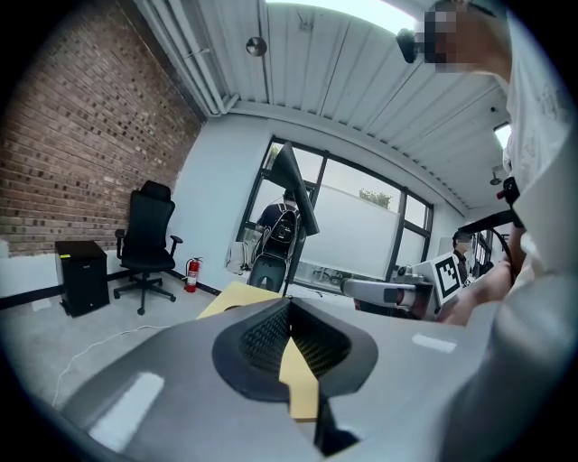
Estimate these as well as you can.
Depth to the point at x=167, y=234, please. Around 5.4 feet.
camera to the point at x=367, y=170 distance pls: Around 7.0 feet.
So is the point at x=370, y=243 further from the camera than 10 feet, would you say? Nope.
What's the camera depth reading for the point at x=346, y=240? Around 6.9 feet.
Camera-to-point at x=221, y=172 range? Around 5.7 feet.
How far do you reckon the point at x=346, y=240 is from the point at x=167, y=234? Around 9.2 feet.
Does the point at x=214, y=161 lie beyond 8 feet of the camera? Nope.
